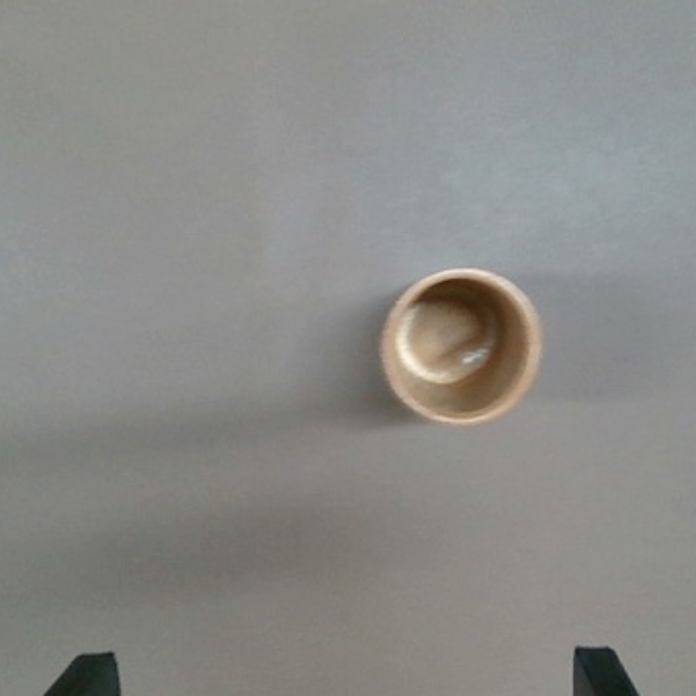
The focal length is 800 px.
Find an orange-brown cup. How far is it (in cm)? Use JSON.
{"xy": [461, 334], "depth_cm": 51.8}
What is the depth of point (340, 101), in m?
0.512
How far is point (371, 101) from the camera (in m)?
0.512
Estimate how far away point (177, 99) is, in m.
0.511
